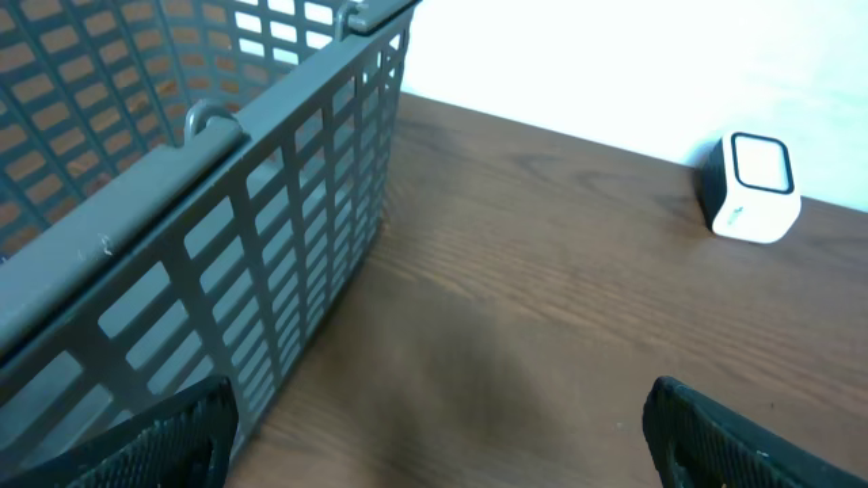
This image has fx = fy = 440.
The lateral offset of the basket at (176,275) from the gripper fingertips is 9 cm to the left.
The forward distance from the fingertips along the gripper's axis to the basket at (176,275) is 6 cm.
